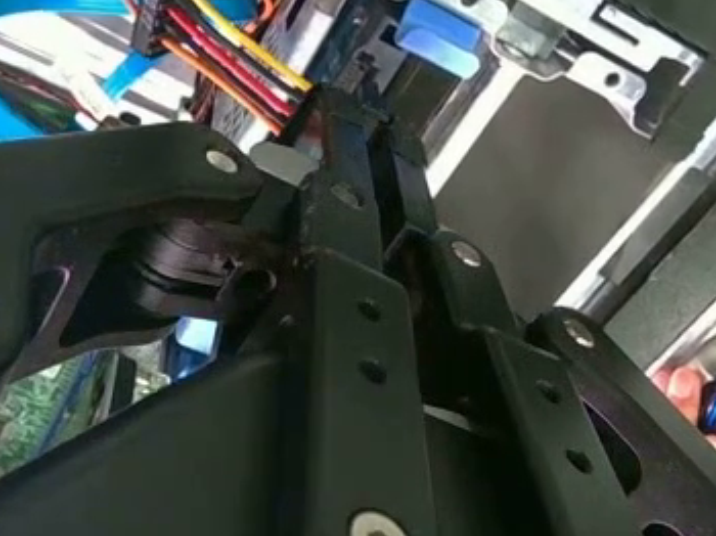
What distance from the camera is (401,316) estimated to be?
0.314ft

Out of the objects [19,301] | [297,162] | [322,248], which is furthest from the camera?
[297,162]

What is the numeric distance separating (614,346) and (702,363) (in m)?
0.346

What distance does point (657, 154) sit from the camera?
0.182 metres

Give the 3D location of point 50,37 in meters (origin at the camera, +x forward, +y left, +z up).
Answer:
(0.306, 0.121, 0.091)

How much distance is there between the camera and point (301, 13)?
0.596 ft

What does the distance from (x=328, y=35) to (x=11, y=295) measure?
11.0 cm

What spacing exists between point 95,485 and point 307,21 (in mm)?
124

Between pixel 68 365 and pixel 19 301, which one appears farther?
pixel 68 365

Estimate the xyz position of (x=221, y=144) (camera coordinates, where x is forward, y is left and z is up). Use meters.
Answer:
(0.112, 0.019, 0.017)

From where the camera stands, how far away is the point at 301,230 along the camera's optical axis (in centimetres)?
10.8

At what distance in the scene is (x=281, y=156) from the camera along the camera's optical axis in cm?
12.7

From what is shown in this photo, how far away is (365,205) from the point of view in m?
0.120

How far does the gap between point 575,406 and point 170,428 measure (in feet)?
0.154

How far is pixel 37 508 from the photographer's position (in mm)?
62

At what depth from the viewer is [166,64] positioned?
1.035 ft

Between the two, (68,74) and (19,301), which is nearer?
(19,301)

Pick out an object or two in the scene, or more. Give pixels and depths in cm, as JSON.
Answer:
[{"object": "disk", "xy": [438, 33], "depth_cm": 15.5}]
